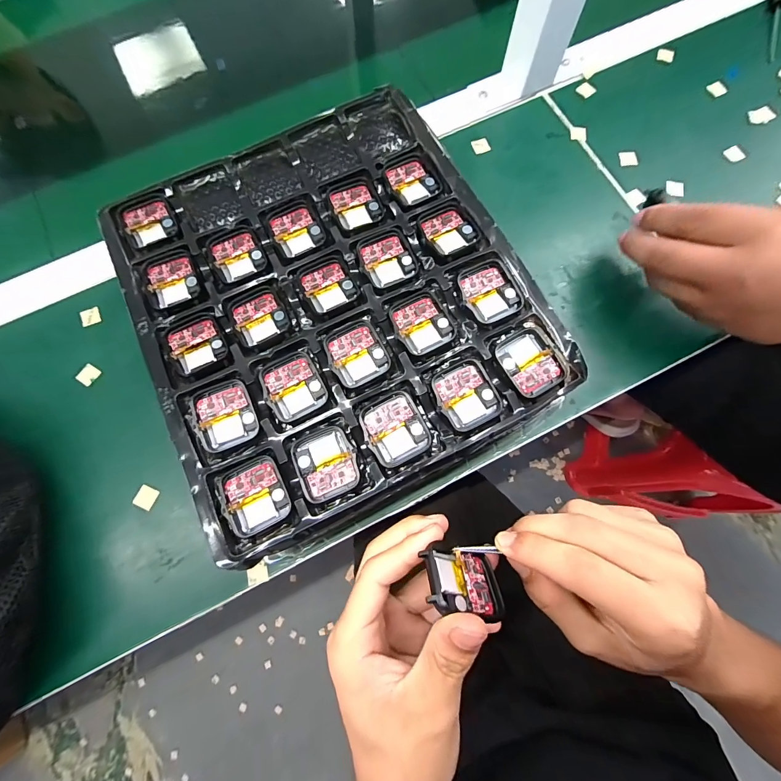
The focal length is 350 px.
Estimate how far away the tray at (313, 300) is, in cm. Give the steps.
Endpoints: (158, 401), (513, 247)
Actual span ≈ 27.8 cm
Span in the image = sqrt((513 - 158)^2 + (401 - 247)^2) = 387 px
Depth = focal length * actual span / span in the image = 350 * 27.8 / 387 = 25.1 cm
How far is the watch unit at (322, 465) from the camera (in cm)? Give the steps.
Endpoints: (315, 433), (339, 496)
Actual span ≈ 4.3 cm
Span in the image = sqrt((339 - 315)^2 + (496 - 433)^2) = 67 px
Depth = focal length * actual span / span in the image = 350 * 4.3 / 67 = 22.5 cm
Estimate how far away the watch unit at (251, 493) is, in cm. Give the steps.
Endpoints: (224, 513), (284, 485)
Actual span ≈ 4.1 cm
Span in the image = sqrt((284 - 224)^2 + (513 - 485)^2) = 66 px
Depth = focal length * actual span / span in the image = 350 * 4.1 / 66 = 21.7 cm
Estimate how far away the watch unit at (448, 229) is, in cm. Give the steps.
Endpoints: (427, 241), (469, 222)
Actual span ≈ 3.4 cm
Span in the image = sqrt((469 - 427)^2 + (241 - 222)^2) = 46 px
Depth = focal length * actual span / span in the image = 350 * 3.4 / 46 = 25.9 cm
